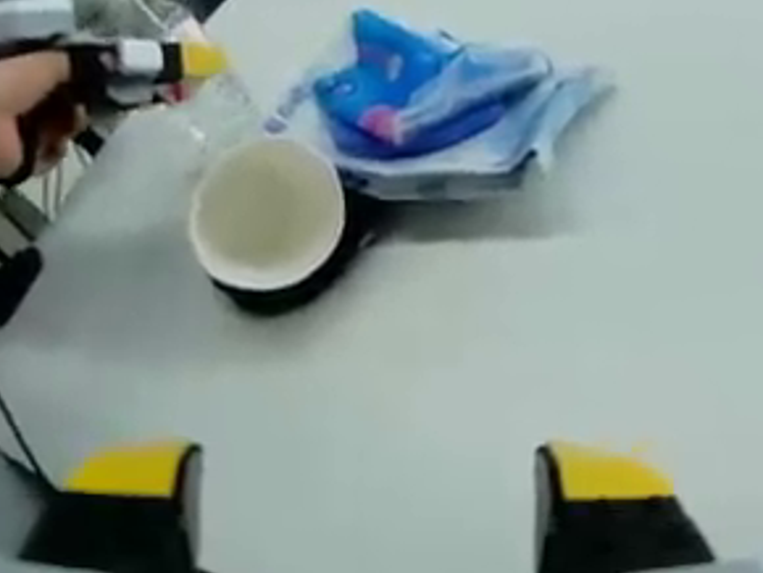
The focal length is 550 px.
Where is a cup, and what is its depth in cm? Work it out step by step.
Location: (267, 216)
Opposite edges: (219, 287), (325, 160)
Span in the image = √((325 - 219)² + (287 - 160)²) = 165 px
Real span ≈ 7.8 cm
Depth = focal length · real span / span in the image = 550 · 7.8 / 165 = 26.0 cm
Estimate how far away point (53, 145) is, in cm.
33.2
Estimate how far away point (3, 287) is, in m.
0.510
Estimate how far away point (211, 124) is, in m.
0.424
